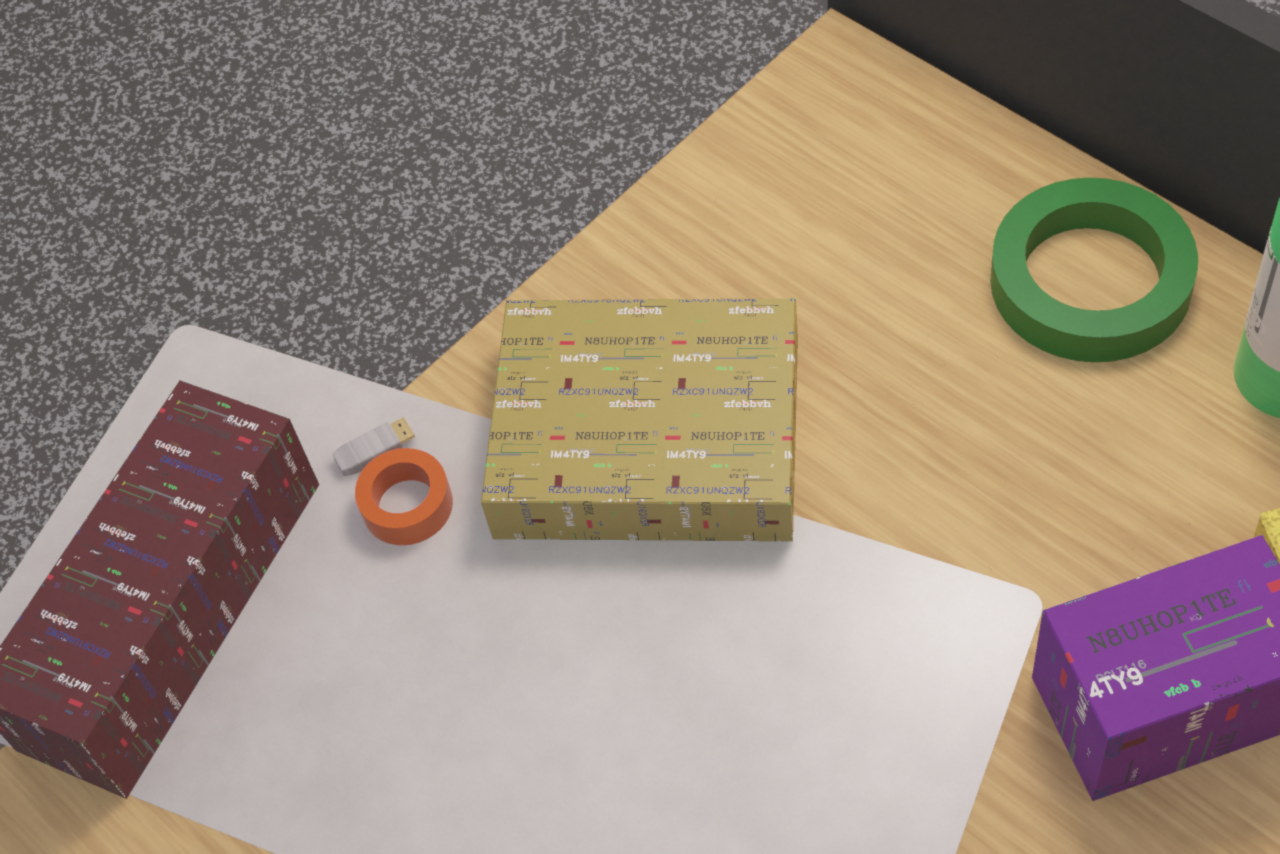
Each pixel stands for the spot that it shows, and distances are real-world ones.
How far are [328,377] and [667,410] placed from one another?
21.1 centimetres

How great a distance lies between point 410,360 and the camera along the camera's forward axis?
1.983 m

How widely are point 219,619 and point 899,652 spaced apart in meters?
0.353

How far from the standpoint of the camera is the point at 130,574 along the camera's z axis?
97.6cm

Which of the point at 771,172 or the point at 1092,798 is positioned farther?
the point at 771,172

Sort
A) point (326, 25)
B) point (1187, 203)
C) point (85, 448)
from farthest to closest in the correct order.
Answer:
point (326, 25)
point (85, 448)
point (1187, 203)

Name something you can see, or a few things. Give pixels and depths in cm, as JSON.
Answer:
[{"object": "box", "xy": [644, 421], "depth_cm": 103.0}]

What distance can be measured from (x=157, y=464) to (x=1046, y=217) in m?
0.508

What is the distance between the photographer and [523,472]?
1.020 m

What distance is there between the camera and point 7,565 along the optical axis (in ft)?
6.221

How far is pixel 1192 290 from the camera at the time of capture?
106.8 centimetres

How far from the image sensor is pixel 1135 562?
39.44 inches

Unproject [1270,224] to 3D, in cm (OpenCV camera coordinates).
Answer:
(35.4, -11.4, 109.2)

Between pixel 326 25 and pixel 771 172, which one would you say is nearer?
pixel 771 172

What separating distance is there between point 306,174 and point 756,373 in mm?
1202

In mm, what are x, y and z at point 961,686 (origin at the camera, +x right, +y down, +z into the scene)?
(161, 130, 973)

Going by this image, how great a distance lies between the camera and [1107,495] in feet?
3.362

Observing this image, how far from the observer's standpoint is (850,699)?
0.975 m
